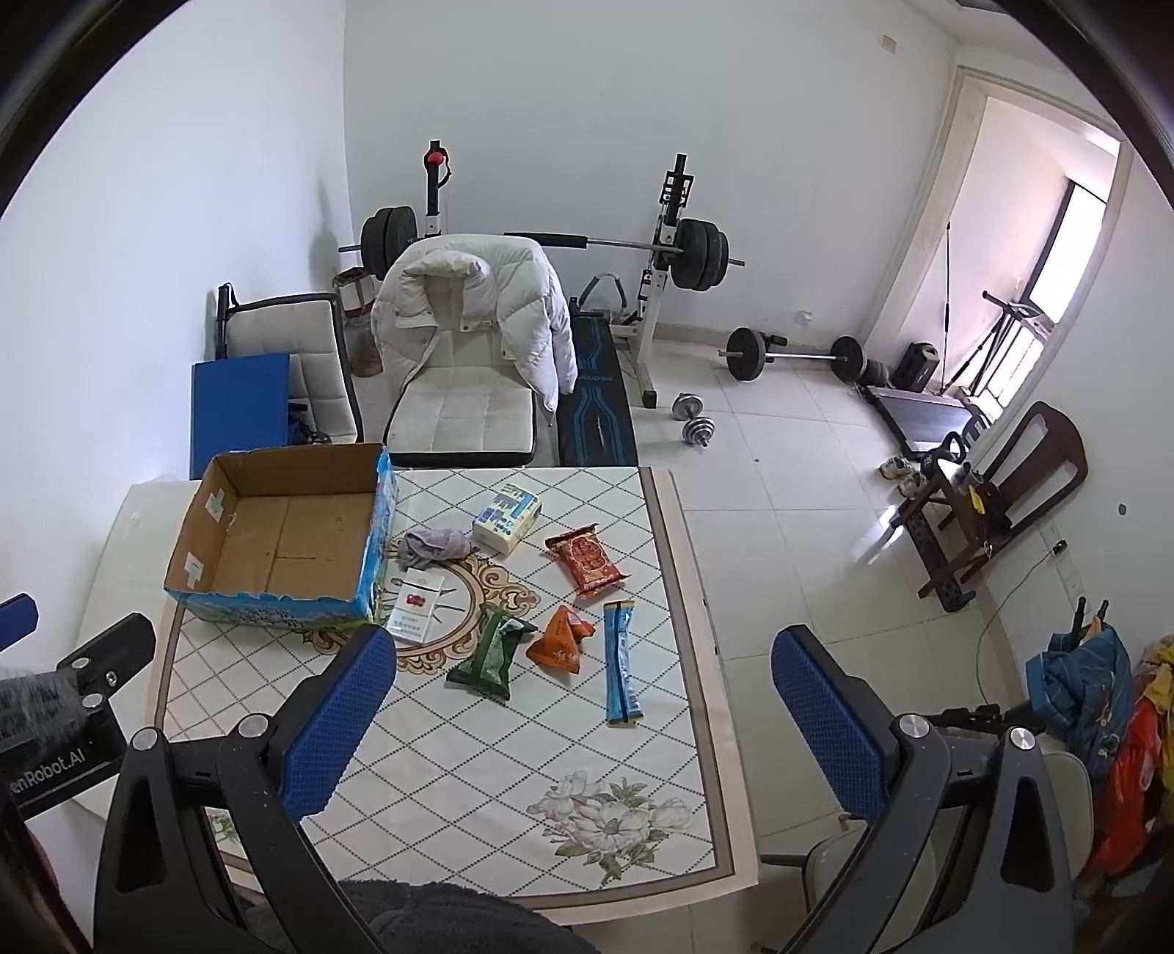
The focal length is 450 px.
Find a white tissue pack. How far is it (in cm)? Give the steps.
Pixel: (507, 519)
Opposite edges: (484, 545), (529, 492)
Size in the image = sqrt((529 - 484)^2 + (545 - 492)^2) = 70 px
Actual size ≈ 10.2 cm
Distance from the camera = focal length * actual size / size in the image = 450 * 10.2 / 70 = 65.6 cm
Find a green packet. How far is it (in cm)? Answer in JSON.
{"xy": [489, 655], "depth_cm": 50.8}
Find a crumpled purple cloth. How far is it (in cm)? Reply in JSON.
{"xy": [439, 545], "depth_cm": 60.7}
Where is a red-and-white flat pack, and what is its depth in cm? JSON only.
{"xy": [417, 600], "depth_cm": 57.5}
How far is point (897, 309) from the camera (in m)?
2.088
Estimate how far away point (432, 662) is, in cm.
53.6
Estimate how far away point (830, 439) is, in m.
2.035
